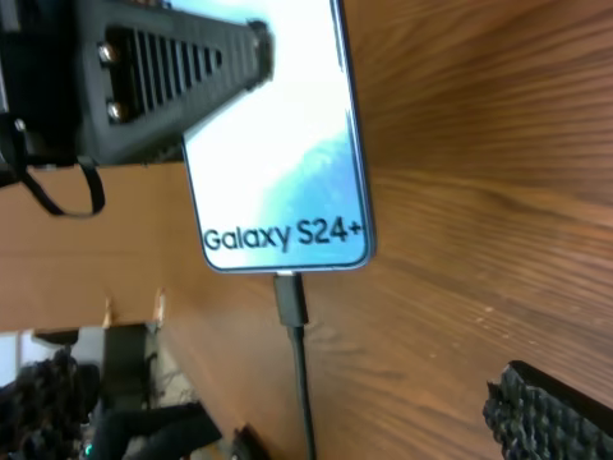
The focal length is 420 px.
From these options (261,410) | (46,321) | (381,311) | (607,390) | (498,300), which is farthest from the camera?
(46,321)

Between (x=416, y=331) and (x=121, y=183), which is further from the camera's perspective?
(x=121, y=183)

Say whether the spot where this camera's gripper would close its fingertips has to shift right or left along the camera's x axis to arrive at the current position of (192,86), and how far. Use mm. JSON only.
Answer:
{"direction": "left", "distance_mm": 39}

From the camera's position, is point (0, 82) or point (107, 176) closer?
point (0, 82)

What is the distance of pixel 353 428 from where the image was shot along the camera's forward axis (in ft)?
1.29

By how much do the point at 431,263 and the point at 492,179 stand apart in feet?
0.26

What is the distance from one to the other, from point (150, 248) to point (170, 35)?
79.2 centimetres

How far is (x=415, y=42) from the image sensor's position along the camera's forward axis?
13.11 inches

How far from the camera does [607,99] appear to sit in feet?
0.74

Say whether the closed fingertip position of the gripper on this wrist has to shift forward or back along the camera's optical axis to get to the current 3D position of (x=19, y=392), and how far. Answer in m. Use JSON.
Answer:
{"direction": "back", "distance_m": 0.022}

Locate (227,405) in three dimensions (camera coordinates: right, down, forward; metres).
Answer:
(-0.117, 0.262, 0.616)

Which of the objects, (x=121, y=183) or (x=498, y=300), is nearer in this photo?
(x=498, y=300)

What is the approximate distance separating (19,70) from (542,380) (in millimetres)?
186

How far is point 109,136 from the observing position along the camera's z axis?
158 millimetres

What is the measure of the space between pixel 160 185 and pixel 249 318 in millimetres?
450

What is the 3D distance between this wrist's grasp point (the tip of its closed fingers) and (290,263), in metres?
0.06

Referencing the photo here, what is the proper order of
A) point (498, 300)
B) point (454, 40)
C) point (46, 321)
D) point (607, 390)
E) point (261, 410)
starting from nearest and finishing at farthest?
point (607, 390) < point (498, 300) < point (454, 40) < point (261, 410) < point (46, 321)

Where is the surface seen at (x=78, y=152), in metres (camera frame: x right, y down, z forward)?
(-0.092, -0.031, 0.165)

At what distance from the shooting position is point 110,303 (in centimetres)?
83.8

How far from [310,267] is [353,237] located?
0.067 ft

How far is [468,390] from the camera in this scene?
0.964 feet

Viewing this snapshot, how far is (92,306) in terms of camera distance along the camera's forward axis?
82.0cm

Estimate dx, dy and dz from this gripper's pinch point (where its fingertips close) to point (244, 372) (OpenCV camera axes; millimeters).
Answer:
(-84, 163, 479)

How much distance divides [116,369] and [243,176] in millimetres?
3546

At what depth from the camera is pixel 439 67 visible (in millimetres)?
314

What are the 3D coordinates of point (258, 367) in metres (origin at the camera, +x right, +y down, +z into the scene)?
(-0.063, 0.180, 0.543)

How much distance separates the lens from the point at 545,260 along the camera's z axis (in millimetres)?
251
